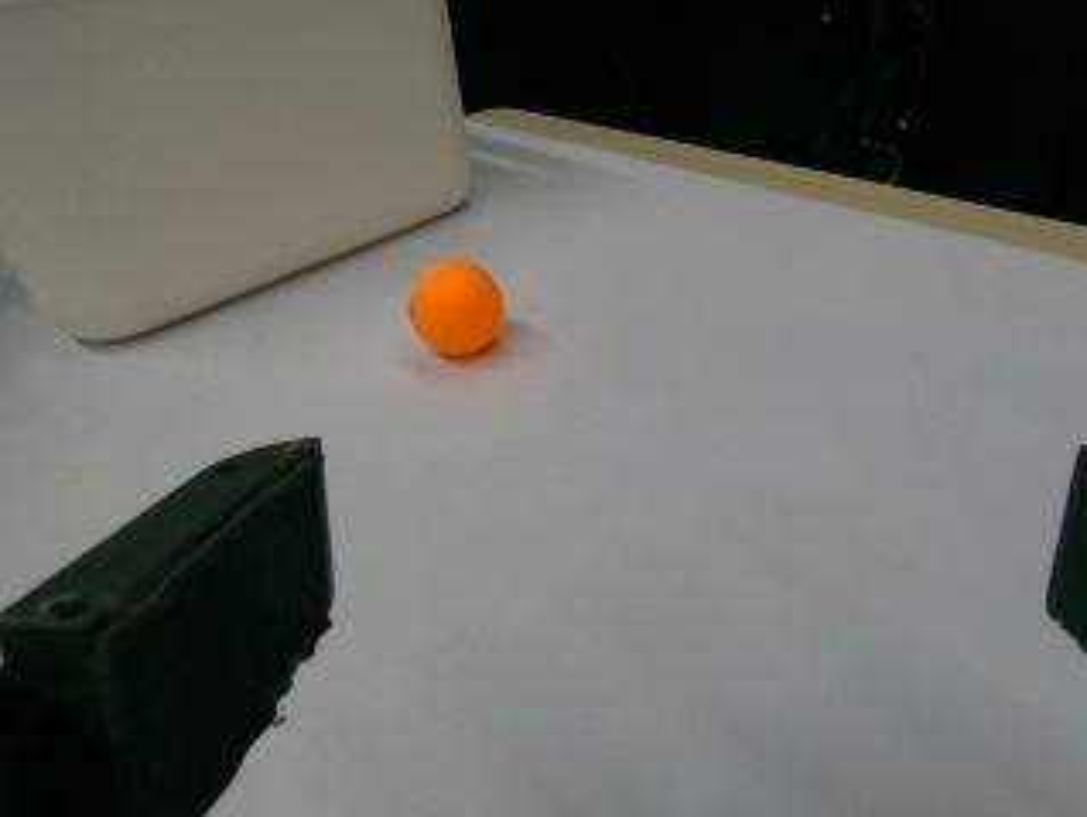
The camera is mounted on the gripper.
depth of the ball	30.6cm
depth of the bin	34.0cm
the ball span across	3.8cm
